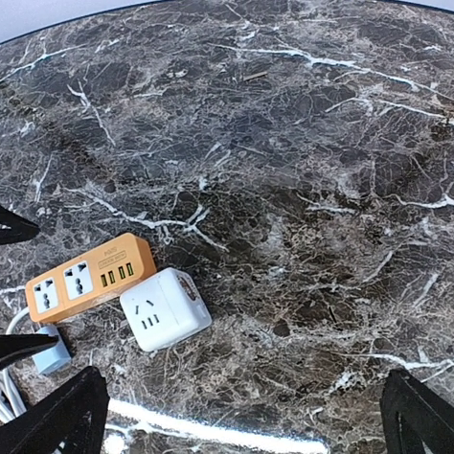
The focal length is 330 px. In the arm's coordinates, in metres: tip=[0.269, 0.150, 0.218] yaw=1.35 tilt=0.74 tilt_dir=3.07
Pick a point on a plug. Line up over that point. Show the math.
Plug: at (165, 309)
Spot straight below the gripper: (276, 342)
Error right in the picture ≈ -0.088 m
Error up in the picture ≈ 0.028 m
Picture right, in the arm's axes = (cos(yaw), sin(yaw)) = (cos(1.35), sin(1.35)) = (0.219, 0.976)
Picture up, in the arm's axes = (-sin(yaw), cos(yaw)) = (-0.976, 0.219)
Move = error right × picture right + error up × picture up = -0.088 × (0.219, 0.976) + 0.028 × (-0.976, 0.219) = (-0.047, -0.080) m
Goal = tip + move = (0.269, 0.150) + (-0.047, -0.080) = (0.222, 0.070) m
Length of the move = √((-0.047)² + (-0.080)²) = 0.093 m
Already lined up (within 0.02 m)? 0.093 ≥ 0.02, so no
